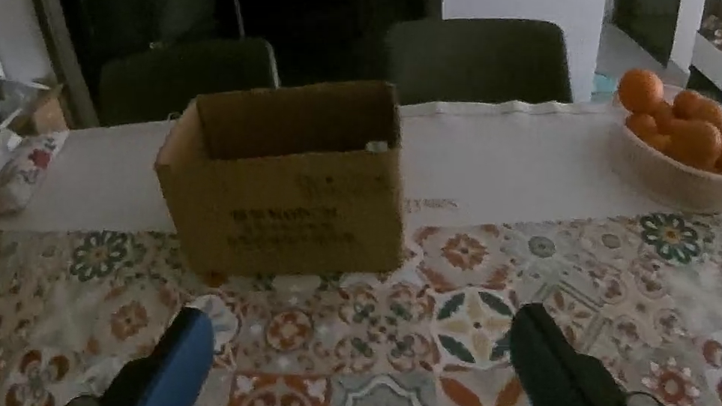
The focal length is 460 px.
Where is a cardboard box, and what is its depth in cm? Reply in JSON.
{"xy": [287, 180], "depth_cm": 41.0}
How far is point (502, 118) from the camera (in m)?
0.722
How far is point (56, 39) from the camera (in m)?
1.535
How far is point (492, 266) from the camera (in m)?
0.483
